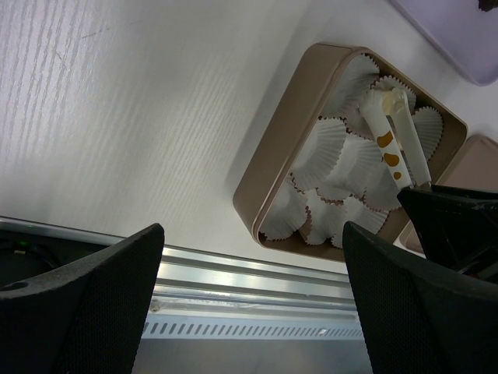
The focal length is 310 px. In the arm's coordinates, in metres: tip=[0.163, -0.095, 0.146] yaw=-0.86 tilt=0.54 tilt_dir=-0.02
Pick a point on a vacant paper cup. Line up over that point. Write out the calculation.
Vacant paper cup: at (317, 157)
Where the gripper would land: (191, 140)
Error right in the image ≈ 0.119 m
Error up in the image ≈ -0.029 m
Image right, in the arm's axes = (cos(yaw), sin(yaw)) = (cos(-0.86), sin(-0.86)) = (0.652, -0.758)
Image up, in the arm's axes = (-sin(yaw), cos(yaw)) = (0.758, 0.652)
Move = error right × image right + error up × image up = 0.119 × (0.652, -0.758) + (-0.029) × (0.758, 0.652) = (0.056, -0.109) m
Target = tip + move = (0.163, -0.095) + (0.056, -0.109) = (0.219, -0.204) m
Distance to move = √(0.056² + (-0.109)²) = 0.123 m
Lined up to begin with (within 0.02 m)? 0.123 ≥ 0.02, so no
